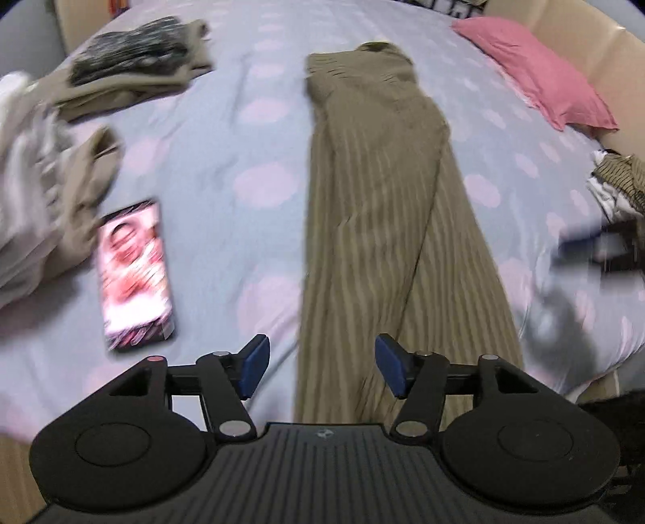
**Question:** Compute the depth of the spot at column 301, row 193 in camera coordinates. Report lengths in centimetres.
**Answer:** approximately 32 centimetres

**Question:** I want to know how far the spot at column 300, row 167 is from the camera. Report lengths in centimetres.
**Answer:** approximately 34 centimetres

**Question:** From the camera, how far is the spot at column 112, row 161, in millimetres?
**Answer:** approximately 284 millimetres

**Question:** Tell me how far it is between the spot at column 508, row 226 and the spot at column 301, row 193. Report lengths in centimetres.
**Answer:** approximately 27 centimetres

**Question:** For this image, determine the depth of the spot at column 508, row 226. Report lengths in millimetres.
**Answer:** approximately 344 millimetres

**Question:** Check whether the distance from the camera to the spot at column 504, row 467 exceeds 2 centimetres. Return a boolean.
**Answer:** true

